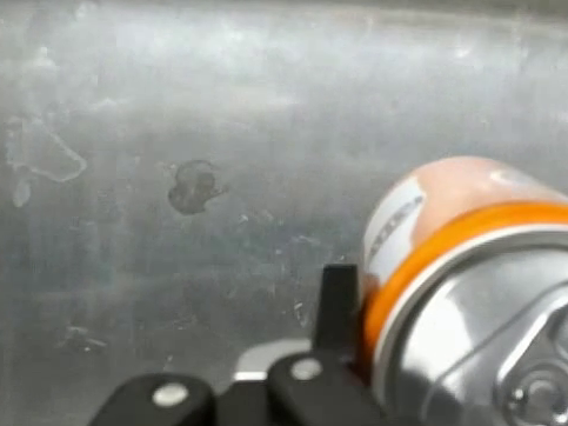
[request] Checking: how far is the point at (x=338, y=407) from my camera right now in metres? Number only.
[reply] 0.112
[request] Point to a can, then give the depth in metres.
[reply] (x=547, y=367), 0.141 m
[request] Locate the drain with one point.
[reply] Drain not found.
